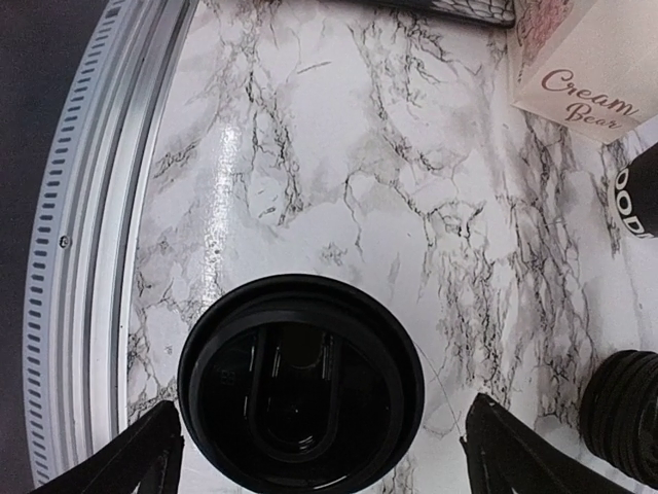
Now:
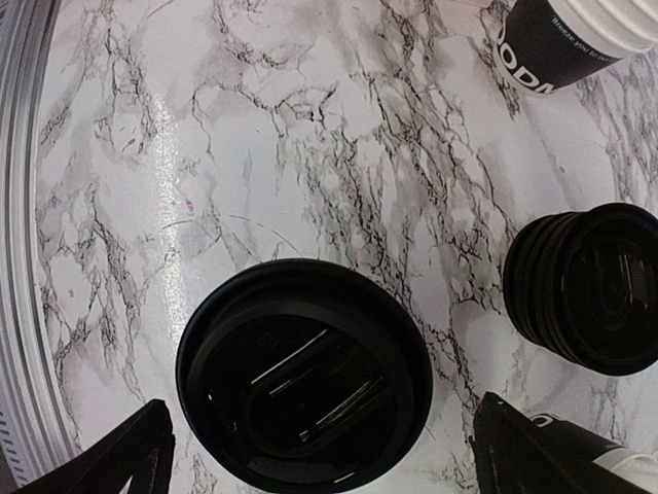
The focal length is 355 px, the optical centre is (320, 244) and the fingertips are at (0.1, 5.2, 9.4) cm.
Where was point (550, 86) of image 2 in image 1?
[650, 236]
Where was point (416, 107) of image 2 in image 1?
[545, 238]
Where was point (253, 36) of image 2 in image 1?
[412, 131]
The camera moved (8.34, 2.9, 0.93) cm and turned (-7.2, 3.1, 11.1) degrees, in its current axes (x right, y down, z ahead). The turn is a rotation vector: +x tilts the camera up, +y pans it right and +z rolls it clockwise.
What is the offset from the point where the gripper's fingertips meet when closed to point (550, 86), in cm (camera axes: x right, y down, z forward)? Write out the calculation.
In image 1: (650, 236)
Lens distortion: too large to triangulate
Estimated depth: about 19.8 cm
Right of the camera: about 16.3 cm
Down from the camera: about -11.2 cm
Offset = (right, down, depth) - fingertips = (16.3, -11.2, 19.8) - (0.1, 5.2, 9.4) = (16.2, -16.4, 10.4) cm
If I closed now, would that point be between the fingertips? no
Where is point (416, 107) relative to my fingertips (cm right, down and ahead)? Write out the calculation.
In image 1: (545, 238)
Lens distortion: too large to triangulate
Estimated depth: about 22.6 cm
Right of the camera: about 6.6 cm
Down from the camera: about -9.4 cm
Offset = (right, down, depth) - fingertips = (6.6, -9.4, 22.6) - (0.1, 5.2, 9.4) = (6.5, -14.6, 13.2) cm
If I closed now, would that point be between the fingertips? no
